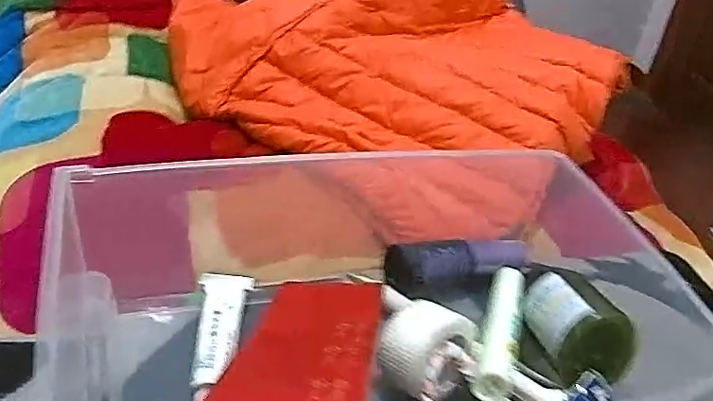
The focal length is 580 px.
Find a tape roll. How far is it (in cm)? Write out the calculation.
Pixel: (411, 337)
Edge pixels: (385, 376), (451, 310)
Apparent size = √((451 − 385)² + (376 − 310)²) = 93 px
Actual size ≈ 3.8 cm
Distance from the camera = focal length × actual size / apparent size = 580 × 3.8 / 93 = 23.7 cm
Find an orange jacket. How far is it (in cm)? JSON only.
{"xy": [411, 60], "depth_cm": 53.5}
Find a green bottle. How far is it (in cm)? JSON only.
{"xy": [580, 328], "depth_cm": 22.1}
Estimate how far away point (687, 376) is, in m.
0.21
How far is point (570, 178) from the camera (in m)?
0.28
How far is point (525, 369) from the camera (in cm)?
24.6
